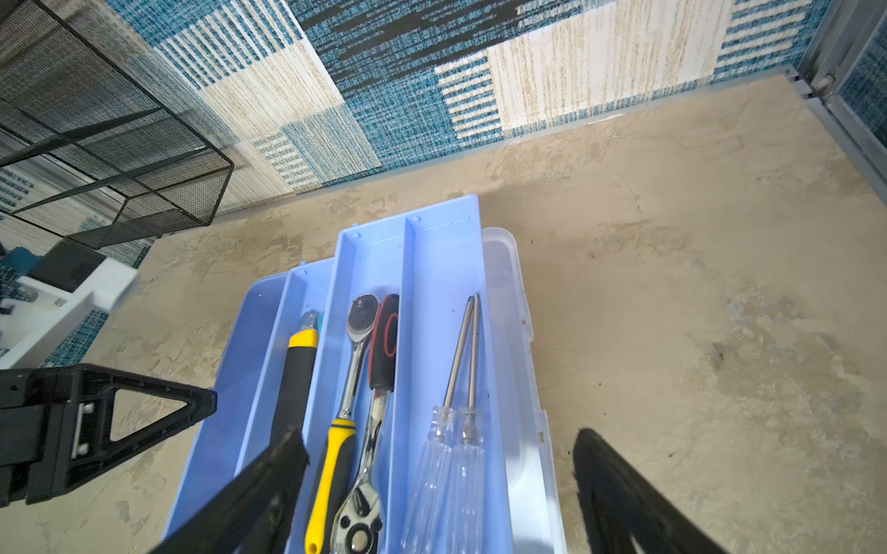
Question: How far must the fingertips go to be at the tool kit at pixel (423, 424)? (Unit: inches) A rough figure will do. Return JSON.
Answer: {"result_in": 4}

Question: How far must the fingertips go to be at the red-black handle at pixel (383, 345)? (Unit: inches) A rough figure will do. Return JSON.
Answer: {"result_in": 5}

